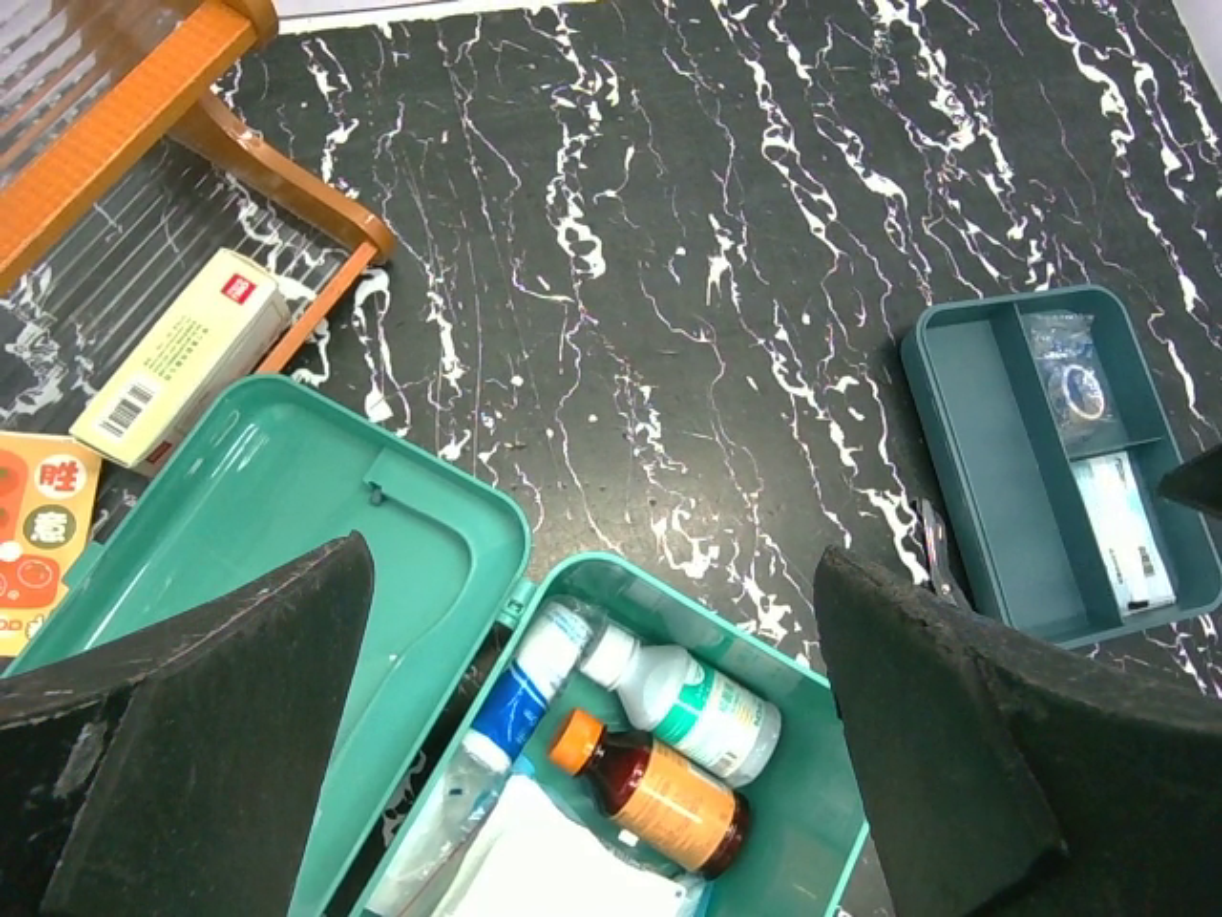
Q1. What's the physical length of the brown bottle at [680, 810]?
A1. 10.1 centimeters, roughly.

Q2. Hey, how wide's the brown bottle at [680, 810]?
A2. My estimate is 4.1 centimeters.

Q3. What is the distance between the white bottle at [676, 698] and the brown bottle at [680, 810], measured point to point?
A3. ~5.1 centimeters

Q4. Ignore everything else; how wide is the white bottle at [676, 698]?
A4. It measures about 4.0 centimeters.

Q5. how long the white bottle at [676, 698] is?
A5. About 10.1 centimeters.

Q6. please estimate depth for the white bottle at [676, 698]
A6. Roughly 36.0 centimeters.

